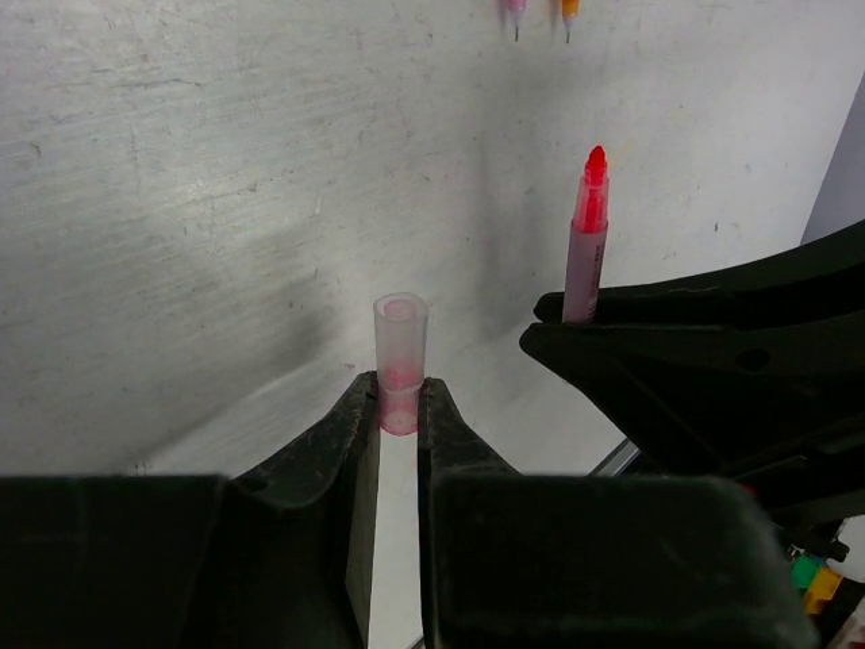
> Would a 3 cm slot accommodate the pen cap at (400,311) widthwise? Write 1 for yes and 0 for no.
1
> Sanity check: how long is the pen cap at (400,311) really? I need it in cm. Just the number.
3.9
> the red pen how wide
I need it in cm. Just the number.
1.1
